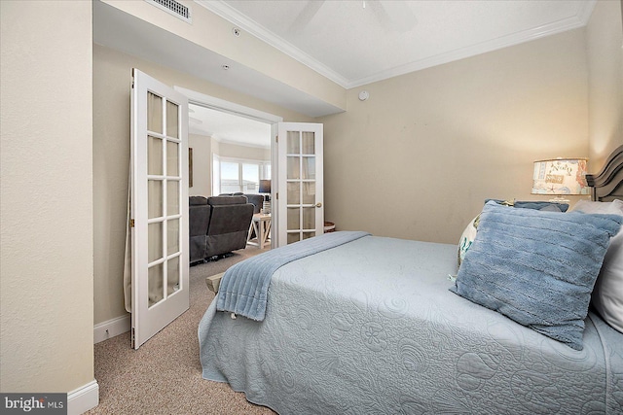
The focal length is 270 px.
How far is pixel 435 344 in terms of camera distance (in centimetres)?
95

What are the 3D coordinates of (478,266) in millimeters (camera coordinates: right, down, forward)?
(644, 229, 1037)

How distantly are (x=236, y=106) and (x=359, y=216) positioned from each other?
83.5 inches

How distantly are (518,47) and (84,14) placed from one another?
3.47 m

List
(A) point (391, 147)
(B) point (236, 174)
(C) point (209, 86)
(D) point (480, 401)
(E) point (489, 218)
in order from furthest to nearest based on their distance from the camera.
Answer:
(B) point (236, 174) > (A) point (391, 147) > (C) point (209, 86) > (E) point (489, 218) > (D) point (480, 401)

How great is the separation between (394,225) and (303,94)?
1976 millimetres

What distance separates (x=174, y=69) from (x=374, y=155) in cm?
245

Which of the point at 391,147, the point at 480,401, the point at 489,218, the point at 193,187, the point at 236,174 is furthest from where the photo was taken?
the point at 236,174

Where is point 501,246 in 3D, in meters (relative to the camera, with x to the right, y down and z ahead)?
(0.72, 0.15, 1.02)

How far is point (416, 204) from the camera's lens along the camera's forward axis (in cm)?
329

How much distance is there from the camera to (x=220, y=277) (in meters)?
1.68

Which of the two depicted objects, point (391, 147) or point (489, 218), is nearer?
point (489, 218)

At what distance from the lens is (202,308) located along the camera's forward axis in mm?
2539

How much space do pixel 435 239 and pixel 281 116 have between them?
8.21 ft

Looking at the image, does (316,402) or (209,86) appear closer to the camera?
(316,402)

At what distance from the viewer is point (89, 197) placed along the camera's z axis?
138 cm

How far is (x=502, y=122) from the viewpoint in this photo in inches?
108

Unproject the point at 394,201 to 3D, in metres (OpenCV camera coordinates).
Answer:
(1.07, -0.07, 3.45)

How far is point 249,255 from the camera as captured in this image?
15.3 ft

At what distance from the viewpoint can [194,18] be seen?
2.05 m

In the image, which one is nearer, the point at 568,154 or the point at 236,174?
the point at 568,154

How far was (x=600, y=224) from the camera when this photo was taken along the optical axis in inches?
34.5

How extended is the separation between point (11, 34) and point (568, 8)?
369cm
